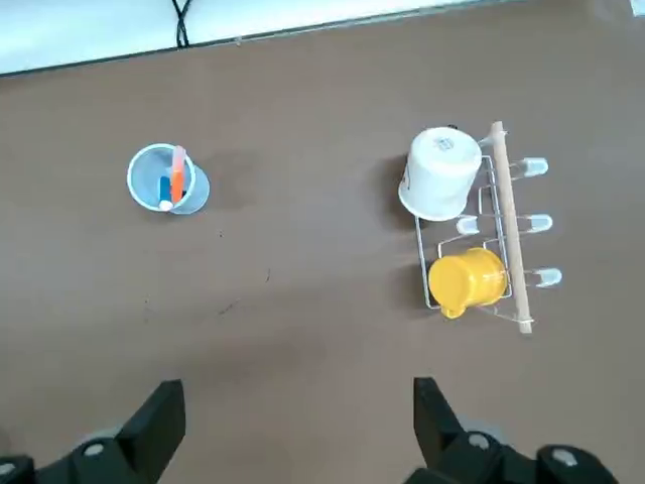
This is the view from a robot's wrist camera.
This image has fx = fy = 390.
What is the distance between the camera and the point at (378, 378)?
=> 0.619 meters
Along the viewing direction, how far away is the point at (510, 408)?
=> 0.624 meters
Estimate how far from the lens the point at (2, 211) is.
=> 0.604 meters
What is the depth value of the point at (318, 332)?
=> 0.617 meters
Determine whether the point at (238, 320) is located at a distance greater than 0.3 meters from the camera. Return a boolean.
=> True
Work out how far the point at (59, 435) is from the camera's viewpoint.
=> 0.606 meters
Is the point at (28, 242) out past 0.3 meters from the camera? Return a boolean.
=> True
